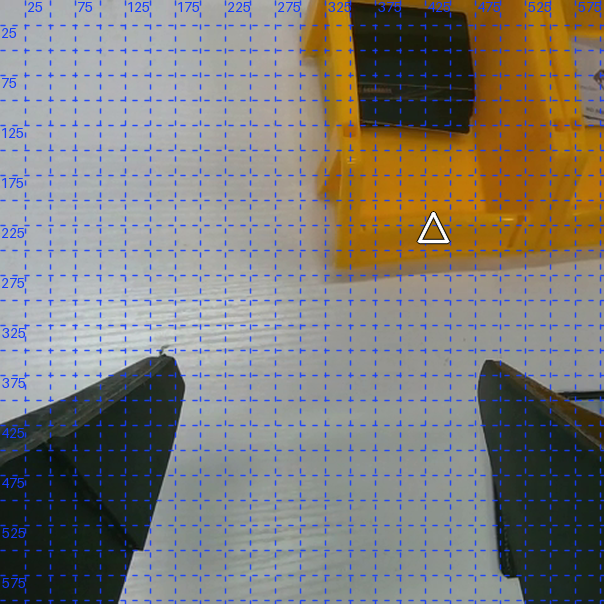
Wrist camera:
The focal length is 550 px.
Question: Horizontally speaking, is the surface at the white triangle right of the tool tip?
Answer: Yes

